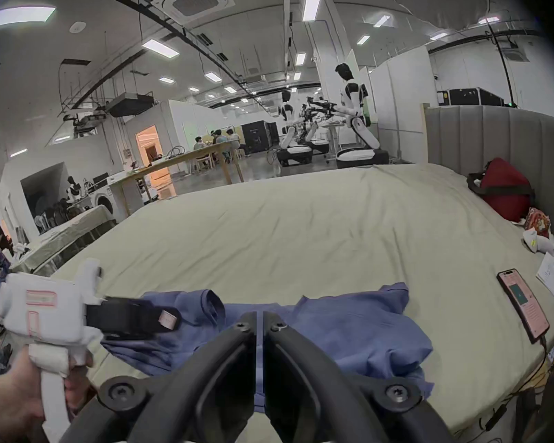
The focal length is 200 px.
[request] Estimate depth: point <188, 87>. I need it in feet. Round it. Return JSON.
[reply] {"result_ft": 21}
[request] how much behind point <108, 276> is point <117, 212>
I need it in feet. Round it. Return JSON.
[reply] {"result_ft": 6}
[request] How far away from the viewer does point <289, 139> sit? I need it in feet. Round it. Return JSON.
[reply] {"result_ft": 12}
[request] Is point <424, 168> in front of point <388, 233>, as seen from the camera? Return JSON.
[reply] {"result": false}
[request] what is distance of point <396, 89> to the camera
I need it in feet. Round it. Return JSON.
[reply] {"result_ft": 7}
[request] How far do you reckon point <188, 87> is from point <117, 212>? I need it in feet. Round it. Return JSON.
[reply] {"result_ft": 23}
